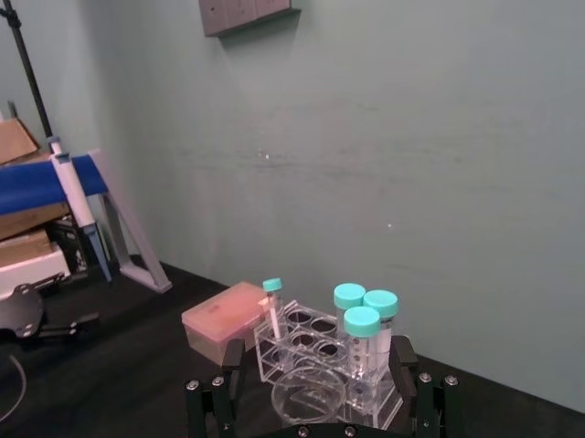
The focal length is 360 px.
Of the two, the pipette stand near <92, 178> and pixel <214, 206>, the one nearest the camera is the pipette stand near <92, 178>.
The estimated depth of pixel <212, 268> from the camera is 47.1 in.
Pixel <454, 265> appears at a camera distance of 26.3 in.
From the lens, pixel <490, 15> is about 20.5 in away.
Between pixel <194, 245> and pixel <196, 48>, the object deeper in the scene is pixel <194, 245>.
